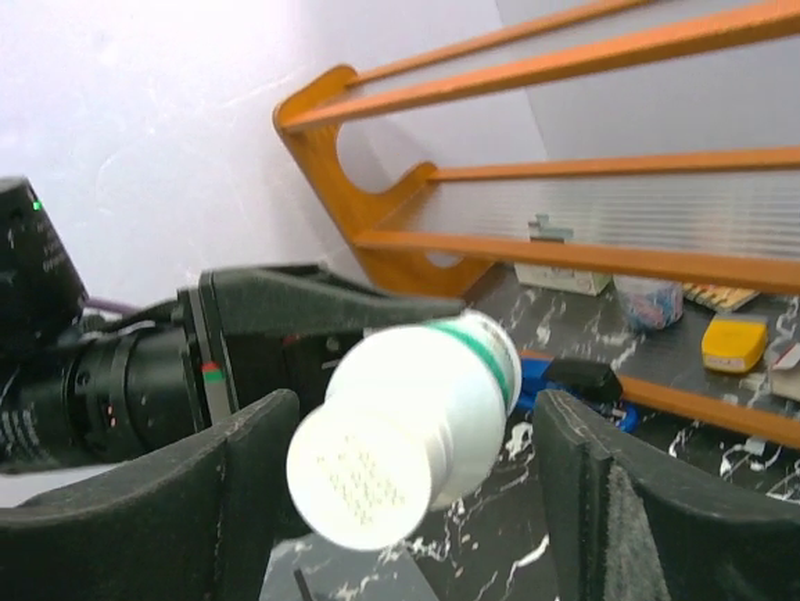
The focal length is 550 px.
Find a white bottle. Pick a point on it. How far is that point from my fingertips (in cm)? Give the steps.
Where the fingertips would meet: at (414, 399), depth ~ 14.9 cm
White bottle: at (402, 440), depth ~ 9.8 cm
Forward = object depth - fingertip depth = 9.8 - 14.9 = -5.1 cm
Right of the fingertips ~ 0.1 cm
Down from the fingertips ~ 0.2 cm
Distance = sqrt(forward**2 + right**2 + down**2) = sqrt((-5.1)**2 + 0.1**2 + 0.2**2) = 5.1 cm
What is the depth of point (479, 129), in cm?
71.8
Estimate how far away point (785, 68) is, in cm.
48.2
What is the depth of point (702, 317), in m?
0.51
